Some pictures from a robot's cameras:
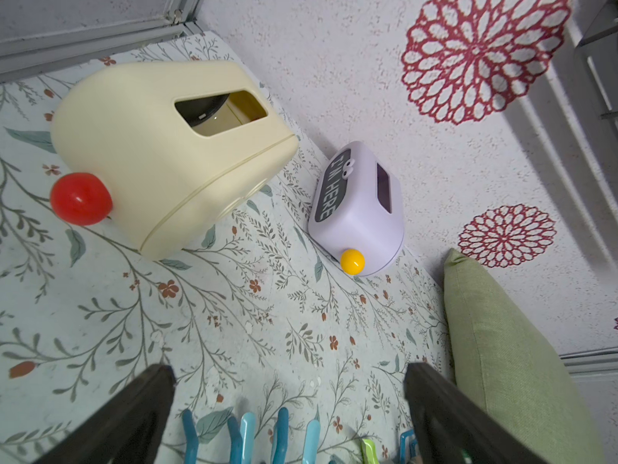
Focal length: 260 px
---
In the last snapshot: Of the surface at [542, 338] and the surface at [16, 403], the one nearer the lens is the surface at [16, 403].
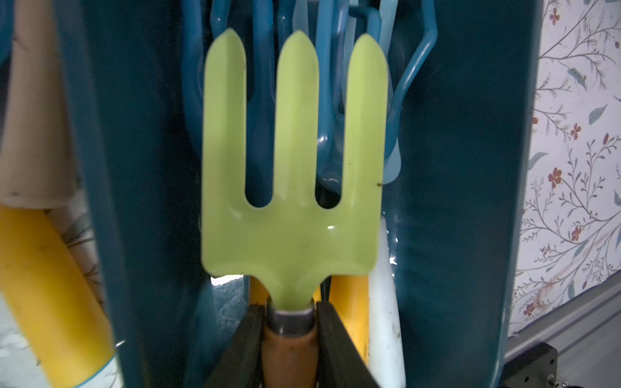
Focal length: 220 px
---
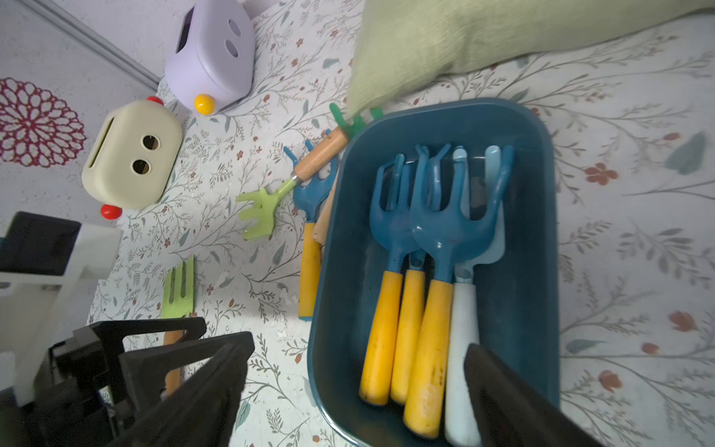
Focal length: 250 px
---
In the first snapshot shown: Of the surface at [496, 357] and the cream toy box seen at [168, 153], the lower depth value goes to the cream toy box seen at [168, 153].
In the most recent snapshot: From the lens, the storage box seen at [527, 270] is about 0.19 m away.
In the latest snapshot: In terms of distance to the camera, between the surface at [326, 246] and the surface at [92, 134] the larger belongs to the surface at [92, 134].
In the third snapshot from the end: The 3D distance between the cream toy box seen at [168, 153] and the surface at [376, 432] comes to 0.35 m.
